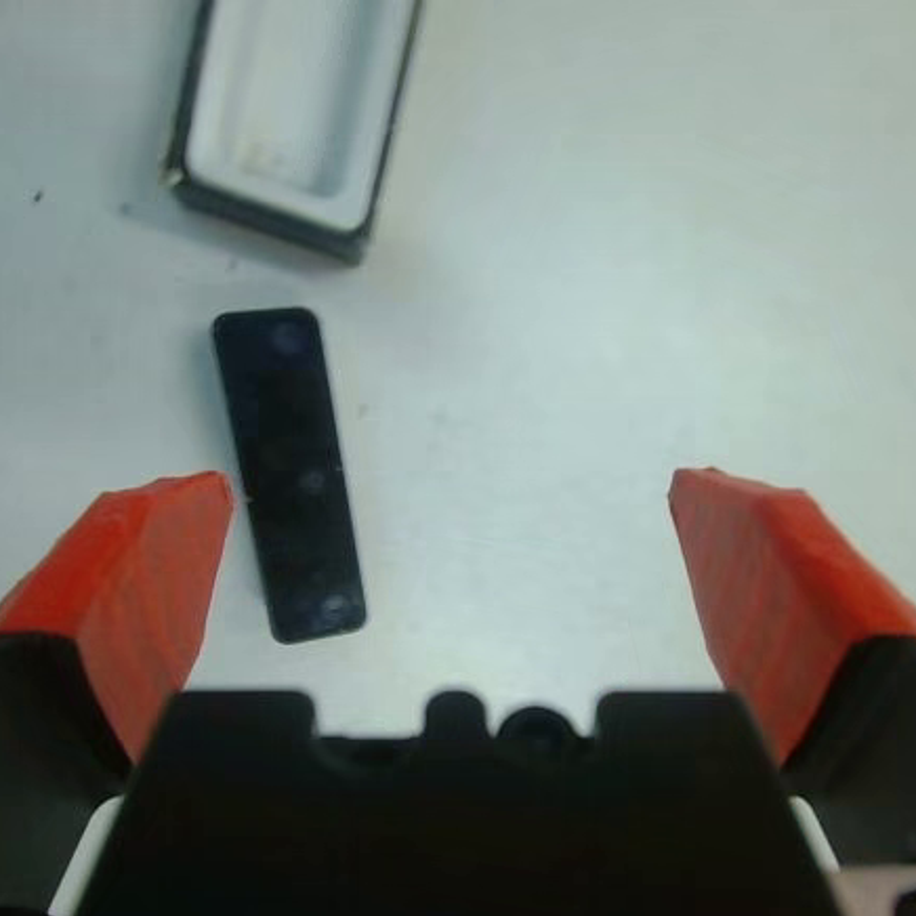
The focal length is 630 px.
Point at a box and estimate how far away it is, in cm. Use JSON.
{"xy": [295, 116], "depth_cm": 16.3}
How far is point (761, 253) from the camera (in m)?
0.207
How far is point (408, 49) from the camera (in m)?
0.151
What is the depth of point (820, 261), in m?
0.213
